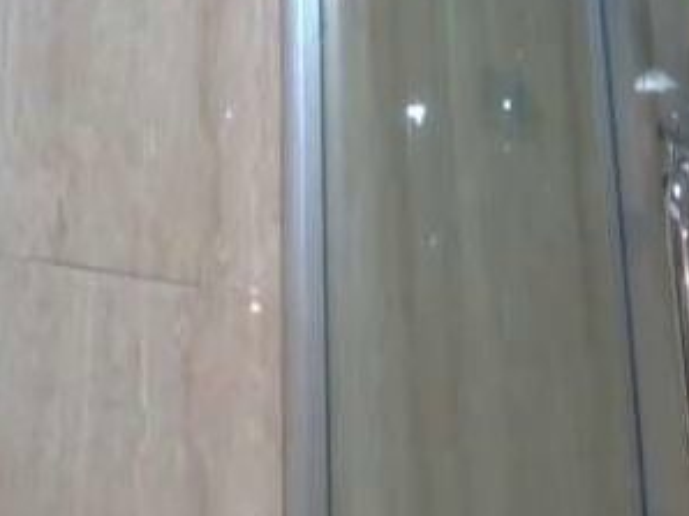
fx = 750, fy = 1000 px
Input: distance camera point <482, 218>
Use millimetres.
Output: Roughly 569 millimetres.
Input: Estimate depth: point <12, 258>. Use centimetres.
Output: Roughly 65.1 centimetres.
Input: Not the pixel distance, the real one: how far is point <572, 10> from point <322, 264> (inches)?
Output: About 12.7 inches.
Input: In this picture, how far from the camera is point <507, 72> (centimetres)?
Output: It's roughly 56.7 centimetres from the lens.
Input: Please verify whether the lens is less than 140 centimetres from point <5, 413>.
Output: Yes.
